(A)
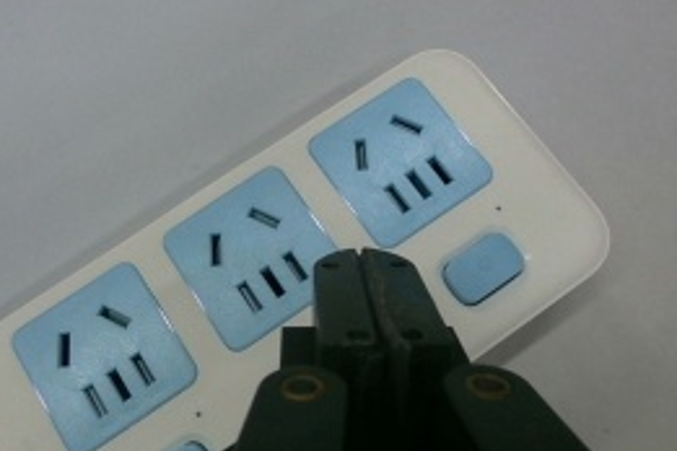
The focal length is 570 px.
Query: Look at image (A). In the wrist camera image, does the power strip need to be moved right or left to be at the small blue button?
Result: right
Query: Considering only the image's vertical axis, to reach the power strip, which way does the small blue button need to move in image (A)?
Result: down
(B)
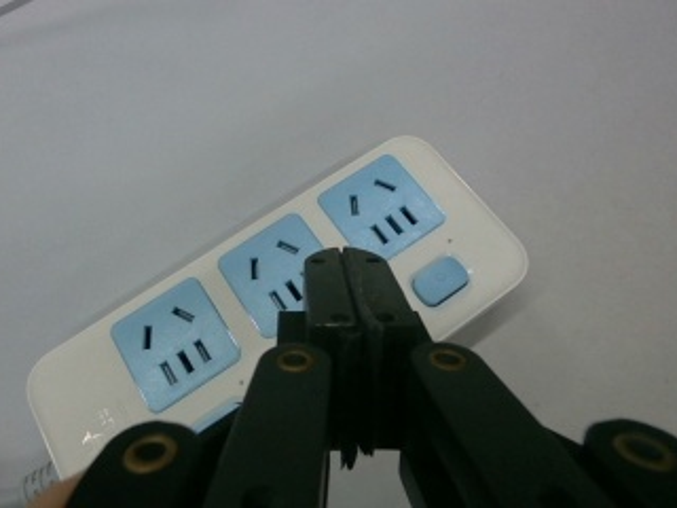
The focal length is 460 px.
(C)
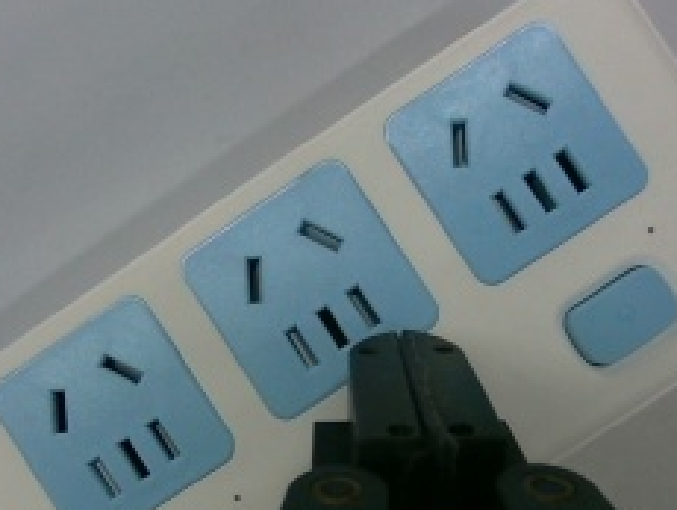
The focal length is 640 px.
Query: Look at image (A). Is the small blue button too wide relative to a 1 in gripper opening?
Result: no
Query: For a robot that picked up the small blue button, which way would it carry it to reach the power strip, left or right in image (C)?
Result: left
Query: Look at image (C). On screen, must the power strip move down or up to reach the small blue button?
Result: down
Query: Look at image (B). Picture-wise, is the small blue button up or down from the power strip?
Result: up
